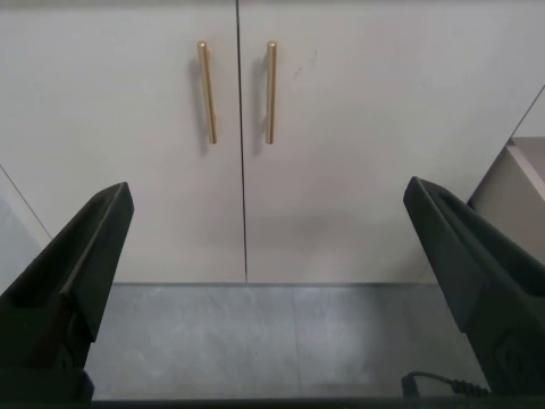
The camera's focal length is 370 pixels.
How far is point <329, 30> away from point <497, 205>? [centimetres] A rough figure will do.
40 centimetres
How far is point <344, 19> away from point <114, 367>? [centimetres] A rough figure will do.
82 centimetres
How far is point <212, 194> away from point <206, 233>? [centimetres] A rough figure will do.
11 centimetres
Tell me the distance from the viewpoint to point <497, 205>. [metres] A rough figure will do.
0.61 metres
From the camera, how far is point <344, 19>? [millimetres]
410 millimetres
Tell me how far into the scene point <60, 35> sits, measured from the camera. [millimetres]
402 millimetres
